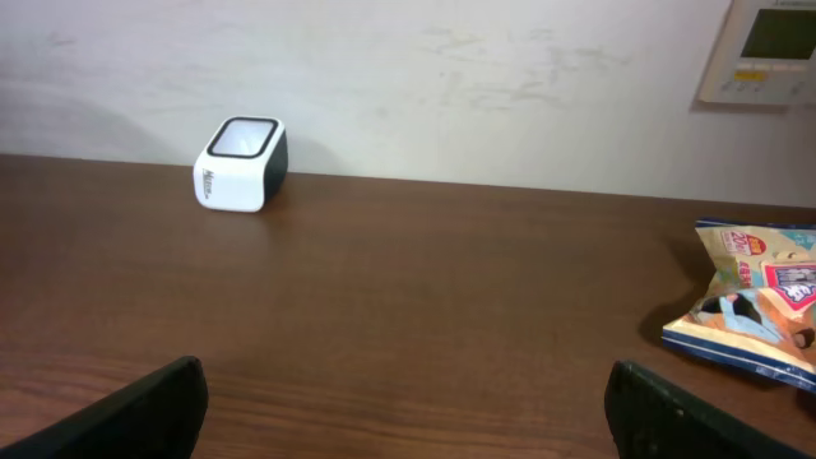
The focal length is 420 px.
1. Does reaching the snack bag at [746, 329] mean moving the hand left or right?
Right.
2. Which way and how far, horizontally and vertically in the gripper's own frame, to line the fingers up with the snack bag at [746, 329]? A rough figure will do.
Right by 27 cm, down by 13 cm.
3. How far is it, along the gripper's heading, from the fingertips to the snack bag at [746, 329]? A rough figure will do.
~19 cm.
